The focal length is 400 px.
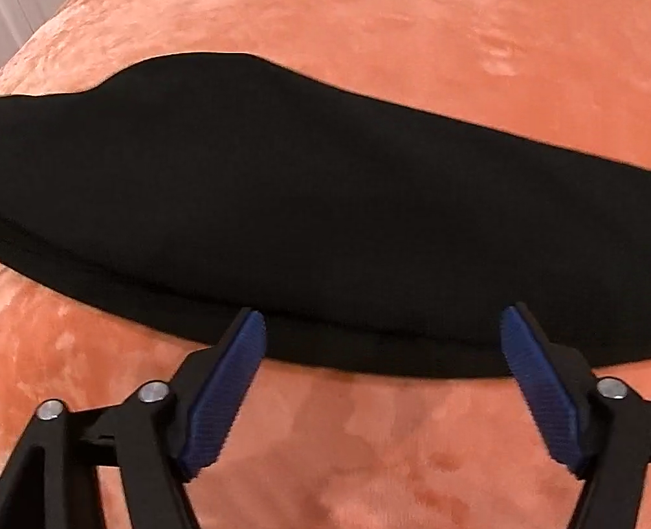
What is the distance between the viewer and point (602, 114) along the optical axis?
27.0cm

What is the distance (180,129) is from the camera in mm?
290

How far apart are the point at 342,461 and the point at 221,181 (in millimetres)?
188

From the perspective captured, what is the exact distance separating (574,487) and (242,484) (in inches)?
6.63

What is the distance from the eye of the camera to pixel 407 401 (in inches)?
7.56

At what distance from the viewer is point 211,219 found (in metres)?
0.246

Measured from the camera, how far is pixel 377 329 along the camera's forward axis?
0.207m

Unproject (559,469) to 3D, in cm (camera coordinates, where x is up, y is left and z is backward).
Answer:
(-11.2, -11.3, -16.0)

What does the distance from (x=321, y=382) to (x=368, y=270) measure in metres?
0.067

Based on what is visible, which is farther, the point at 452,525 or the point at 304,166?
the point at 304,166

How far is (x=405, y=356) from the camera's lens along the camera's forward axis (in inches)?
7.92

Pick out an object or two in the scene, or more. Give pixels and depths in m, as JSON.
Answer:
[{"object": "orange blanket", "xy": [449, 8], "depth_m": 0.371}]

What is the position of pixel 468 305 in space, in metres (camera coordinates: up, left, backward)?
(-0.023, -0.076, -0.204)

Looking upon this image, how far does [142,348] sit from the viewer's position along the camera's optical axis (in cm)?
21.8

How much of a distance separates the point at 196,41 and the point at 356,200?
30.3 centimetres

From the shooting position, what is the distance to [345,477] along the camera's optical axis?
0.178 metres

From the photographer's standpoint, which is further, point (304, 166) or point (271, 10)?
point (271, 10)

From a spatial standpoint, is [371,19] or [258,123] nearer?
[258,123]
